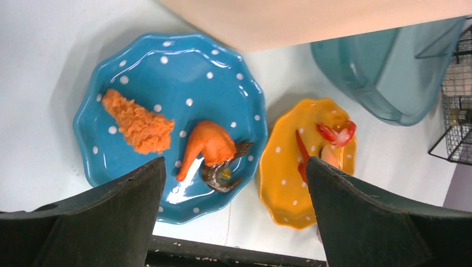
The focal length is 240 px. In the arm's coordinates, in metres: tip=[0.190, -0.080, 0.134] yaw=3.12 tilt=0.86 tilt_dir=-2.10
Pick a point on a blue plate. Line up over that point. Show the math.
Blue plate: at (186, 78)
Spot straight below the gripper: (179, 136)
Offset right in the picture ~ 0.010 m
Offset up in the picture ~ 0.061 m
Picture right, in the arm's axes = (cos(yaw), sin(yaw)) = (cos(3.12), sin(3.12)) = (-1.000, 0.022)
Picture up, in the arm's axes = (-sin(yaw), cos(yaw)) = (-0.022, -1.000)
Move = offset right * picture right + offset up * picture up = 0.010 * (-1.000, 0.022) + 0.061 * (-0.022, -1.000) = (-0.011, -0.061) m
New position = tip + move = (0.190, -0.080) + (-0.011, -0.061) = (0.179, -0.141) m
Length of the move = sqrt((-0.011)**2 + (-0.061)**2) = 0.062 m
Lined up to begin with (within 0.02 m)? 0.062 >= 0.02, so no
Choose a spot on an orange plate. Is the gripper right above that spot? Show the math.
Orange plate: at (284, 194)
Spot straight below the gripper: (179, 136)
Offset right in the picture ~ 0.151 m
Offset up in the picture ~ -0.100 m
Picture right, in the arm's axes = (cos(yaw), sin(yaw)) = (cos(3.12), sin(3.12)) = (-1.000, 0.022)
Picture up, in the arm's axes = (-sin(yaw), cos(yaw)) = (-0.022, -1.000)
Move = offset right * picture right + offset up * picture up = 0.151 * (-1.000, 0.022) + (-0.100) * (-0.022, -1.000) = (-0.149, 0.103) m
New position = tip + move = (0.190, -0.080) + (-0.149, 0.103) = (0.041, 0.023) m
Length of the move = sqrt((-0.149)**2 + 0.103**2) = 0.181 m
Lined up (within 0.02 m)? 0.181 >= 0.02, so no
